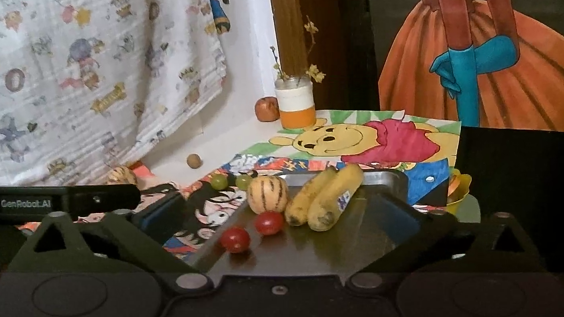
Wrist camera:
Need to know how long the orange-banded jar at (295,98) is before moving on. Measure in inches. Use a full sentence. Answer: The actual length of the orange-banded jar at (295,98) is close to 4 in.
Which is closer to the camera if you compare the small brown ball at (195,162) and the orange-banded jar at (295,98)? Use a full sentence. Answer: Of the small brown ball at (195,162) and the orange-banded jar at (295,98), nearest the camera position is the small brown ball.
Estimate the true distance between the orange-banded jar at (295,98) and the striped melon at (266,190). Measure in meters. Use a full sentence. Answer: The vector from the orange-banded jar at (295,98) to the striped melon at (266,190) has a length of 0.32 m.
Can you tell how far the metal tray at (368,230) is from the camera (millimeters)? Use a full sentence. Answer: From the viewpoint of this photo, the metal tray at (368,230) is 287 mm away.
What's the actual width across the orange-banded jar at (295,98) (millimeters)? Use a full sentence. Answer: The orange-banded jar at (295,98) is approximately 76 mm in width.
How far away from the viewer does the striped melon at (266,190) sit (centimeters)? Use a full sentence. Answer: The distance between the lens and the striped melon at (266,190) is 34 cm.
